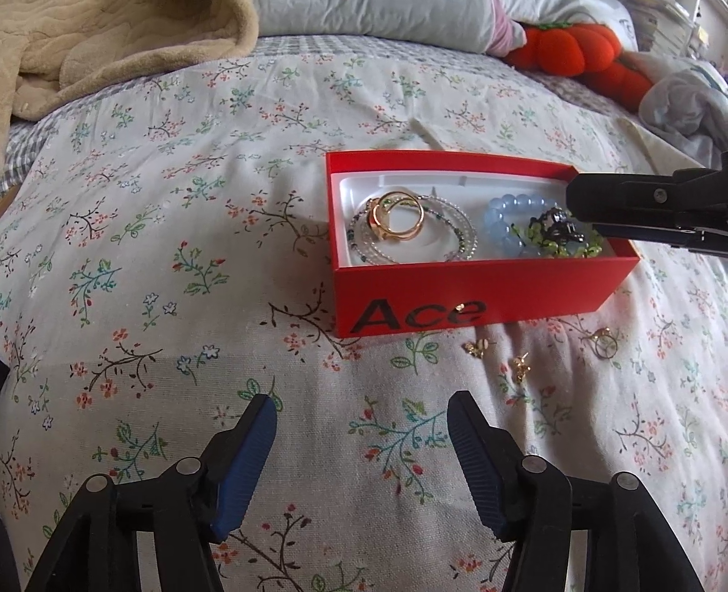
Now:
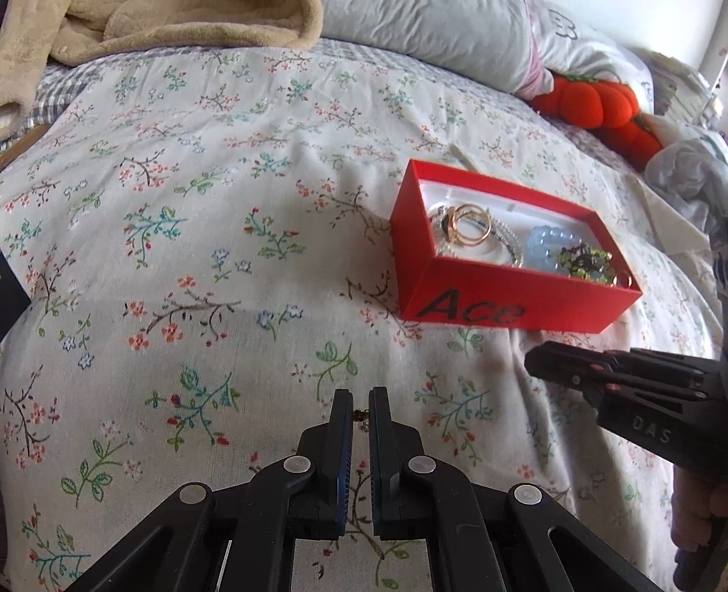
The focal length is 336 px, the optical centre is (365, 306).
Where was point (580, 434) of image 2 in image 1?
[569, 445]
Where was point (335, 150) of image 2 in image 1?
[273, 156]
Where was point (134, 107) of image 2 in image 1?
[90, 152]
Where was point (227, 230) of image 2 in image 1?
[158, 271]
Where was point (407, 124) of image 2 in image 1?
[359, 107]
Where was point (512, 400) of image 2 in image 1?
hidden
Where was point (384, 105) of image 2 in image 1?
[332, 93]
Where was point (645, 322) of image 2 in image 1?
[654, 285]
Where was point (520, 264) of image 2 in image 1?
[470, 251]
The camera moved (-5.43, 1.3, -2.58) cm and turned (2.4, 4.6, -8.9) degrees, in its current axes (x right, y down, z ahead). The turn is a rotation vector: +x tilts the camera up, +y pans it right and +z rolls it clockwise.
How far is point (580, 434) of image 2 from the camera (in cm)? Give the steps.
Match in image 1: (569, 445)
Lens distortion: too large to triangulate
Depth by eye ≈ 17.4 cm
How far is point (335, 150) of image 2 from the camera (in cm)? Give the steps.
Match in image 1: (273, 156)
Lens distortion: too large to triangulate
Depth by eye ≈ 30.2 cm
